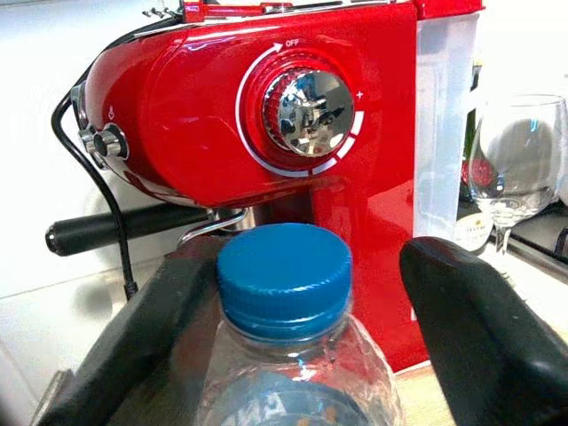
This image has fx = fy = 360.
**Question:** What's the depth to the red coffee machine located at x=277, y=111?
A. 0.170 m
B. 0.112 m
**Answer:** A

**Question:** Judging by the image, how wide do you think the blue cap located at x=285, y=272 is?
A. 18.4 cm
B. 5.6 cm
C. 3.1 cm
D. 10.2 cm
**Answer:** C

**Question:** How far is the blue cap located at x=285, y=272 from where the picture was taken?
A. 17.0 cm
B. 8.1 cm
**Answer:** B

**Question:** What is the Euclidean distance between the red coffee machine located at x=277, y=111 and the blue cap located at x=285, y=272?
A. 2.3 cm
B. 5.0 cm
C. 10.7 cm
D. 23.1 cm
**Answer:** C

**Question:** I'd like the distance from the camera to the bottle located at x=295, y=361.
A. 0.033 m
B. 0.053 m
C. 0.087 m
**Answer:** C

